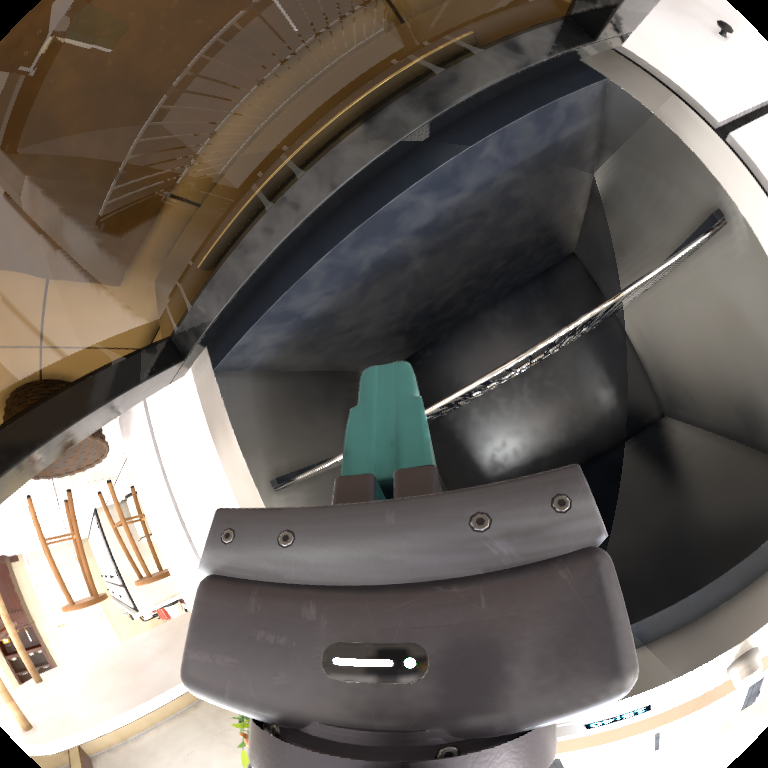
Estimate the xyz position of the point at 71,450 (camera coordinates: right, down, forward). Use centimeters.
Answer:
(-95.1, 20.2, 58.4)

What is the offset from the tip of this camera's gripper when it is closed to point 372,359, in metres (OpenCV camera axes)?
(-0.031, -0.062, 0.578)

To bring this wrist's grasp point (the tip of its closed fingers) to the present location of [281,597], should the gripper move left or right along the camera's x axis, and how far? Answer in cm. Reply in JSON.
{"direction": "left", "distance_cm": 2.6}

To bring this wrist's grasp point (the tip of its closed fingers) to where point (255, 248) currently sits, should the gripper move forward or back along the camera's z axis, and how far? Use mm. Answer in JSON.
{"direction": "forward", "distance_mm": 139}

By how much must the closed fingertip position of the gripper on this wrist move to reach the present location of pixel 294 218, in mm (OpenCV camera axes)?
(-88, -159, 119)

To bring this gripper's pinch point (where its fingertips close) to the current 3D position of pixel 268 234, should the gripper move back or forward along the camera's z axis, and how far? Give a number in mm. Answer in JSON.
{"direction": "forward", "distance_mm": 130}

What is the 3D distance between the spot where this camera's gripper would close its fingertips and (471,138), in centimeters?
26.5

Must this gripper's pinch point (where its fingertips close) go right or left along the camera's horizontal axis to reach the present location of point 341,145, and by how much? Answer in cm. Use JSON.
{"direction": "left", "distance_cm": 4.2}

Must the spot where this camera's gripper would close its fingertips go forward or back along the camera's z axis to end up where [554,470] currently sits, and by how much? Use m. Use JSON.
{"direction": "back", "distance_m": 0.071}

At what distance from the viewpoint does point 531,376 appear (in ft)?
2.29

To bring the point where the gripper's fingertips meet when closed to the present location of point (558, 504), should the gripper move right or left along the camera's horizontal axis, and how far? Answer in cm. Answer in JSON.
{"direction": "right", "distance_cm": 3.1}

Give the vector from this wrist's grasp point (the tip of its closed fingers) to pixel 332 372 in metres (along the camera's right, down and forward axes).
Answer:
(-0.113, -0.030, 0.516)

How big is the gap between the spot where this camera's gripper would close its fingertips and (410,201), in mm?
235

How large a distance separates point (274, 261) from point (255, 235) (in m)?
0.04

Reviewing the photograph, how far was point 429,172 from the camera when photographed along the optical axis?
0.24 m

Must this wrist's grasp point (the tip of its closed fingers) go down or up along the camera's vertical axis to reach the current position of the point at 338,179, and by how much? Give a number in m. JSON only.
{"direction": "up", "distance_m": 0.185}

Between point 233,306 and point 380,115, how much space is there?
256 mm

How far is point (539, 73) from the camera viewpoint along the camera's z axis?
0.16 metres

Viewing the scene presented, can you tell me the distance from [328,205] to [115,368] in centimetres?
28.9

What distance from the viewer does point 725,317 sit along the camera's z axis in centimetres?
20.2
